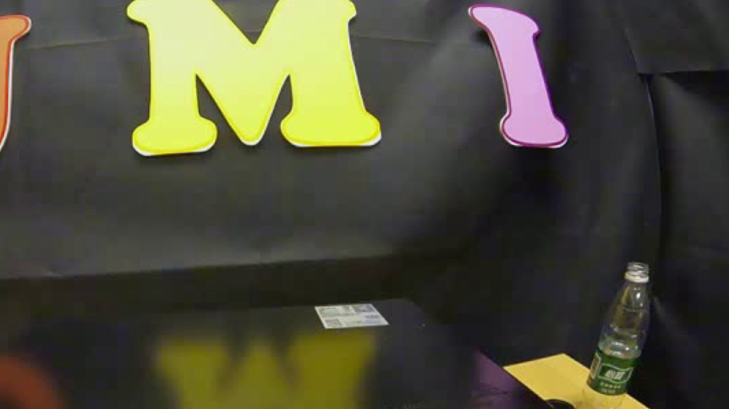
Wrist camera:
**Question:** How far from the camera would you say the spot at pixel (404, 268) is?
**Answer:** 575 mm

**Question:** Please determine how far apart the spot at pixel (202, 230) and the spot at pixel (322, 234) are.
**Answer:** 147 mm

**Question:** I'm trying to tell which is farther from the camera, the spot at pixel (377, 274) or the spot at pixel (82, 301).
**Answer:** the spot at pixel (377, 274)

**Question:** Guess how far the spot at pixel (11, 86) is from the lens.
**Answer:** 402 mm

